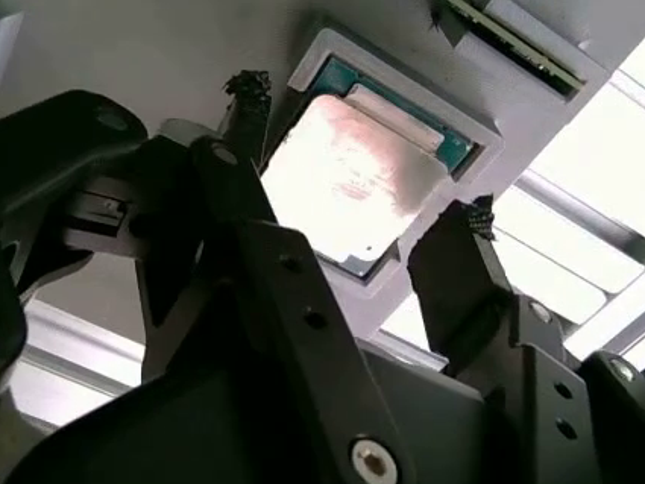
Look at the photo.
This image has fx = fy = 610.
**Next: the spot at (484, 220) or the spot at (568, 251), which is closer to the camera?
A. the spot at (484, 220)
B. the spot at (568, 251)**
A

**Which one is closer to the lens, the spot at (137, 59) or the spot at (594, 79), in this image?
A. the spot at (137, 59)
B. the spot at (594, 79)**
B

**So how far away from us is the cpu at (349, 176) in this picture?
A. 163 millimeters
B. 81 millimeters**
A

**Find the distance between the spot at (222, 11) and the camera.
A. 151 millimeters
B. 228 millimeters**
A

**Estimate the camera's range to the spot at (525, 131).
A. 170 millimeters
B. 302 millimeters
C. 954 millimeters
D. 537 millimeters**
A

